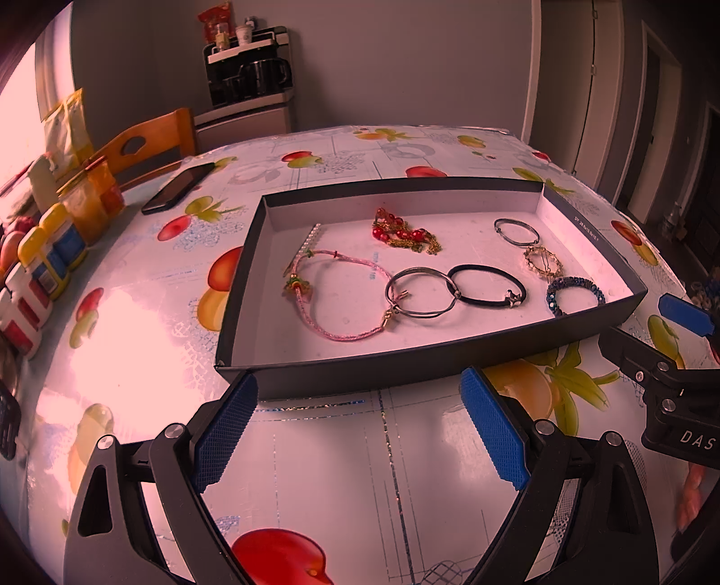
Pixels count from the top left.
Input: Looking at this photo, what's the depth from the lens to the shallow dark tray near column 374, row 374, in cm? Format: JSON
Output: {"estimate_cm": 12.7}
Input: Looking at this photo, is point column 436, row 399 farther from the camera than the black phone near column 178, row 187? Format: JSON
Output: {"estimate": false}
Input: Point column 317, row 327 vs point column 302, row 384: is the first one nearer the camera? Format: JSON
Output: {"estimate": false}
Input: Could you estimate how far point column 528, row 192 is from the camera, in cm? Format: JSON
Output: {"estimate_cm": 24.4}
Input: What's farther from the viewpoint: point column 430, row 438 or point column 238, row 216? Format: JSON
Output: {"estimate": "point column 238, row 216"}
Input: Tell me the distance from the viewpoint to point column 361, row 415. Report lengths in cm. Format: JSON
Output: {"estimate_cm": 13.6}
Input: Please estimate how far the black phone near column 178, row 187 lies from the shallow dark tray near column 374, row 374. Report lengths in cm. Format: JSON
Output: {"estimate_cm": 44.5}
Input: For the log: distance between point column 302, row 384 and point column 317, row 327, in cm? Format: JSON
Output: {"estimate_cm": 4.9}
